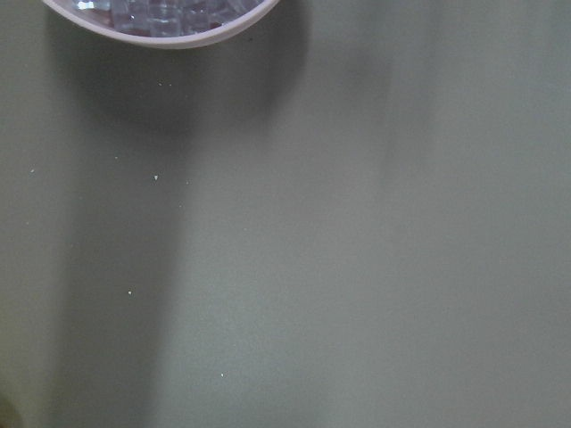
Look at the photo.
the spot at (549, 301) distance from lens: 14 inches.
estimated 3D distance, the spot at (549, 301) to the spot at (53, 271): 17 inches.
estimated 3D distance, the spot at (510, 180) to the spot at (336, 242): 6 inches.
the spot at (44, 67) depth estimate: 13 inches.
